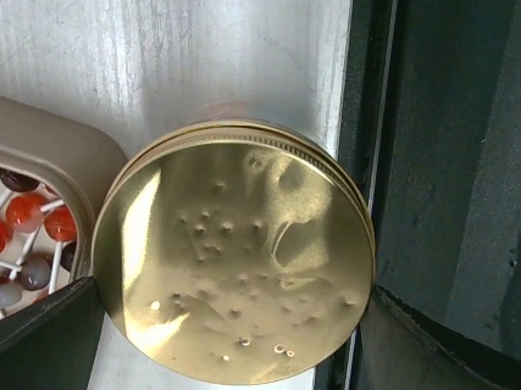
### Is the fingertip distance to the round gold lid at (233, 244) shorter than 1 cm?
No

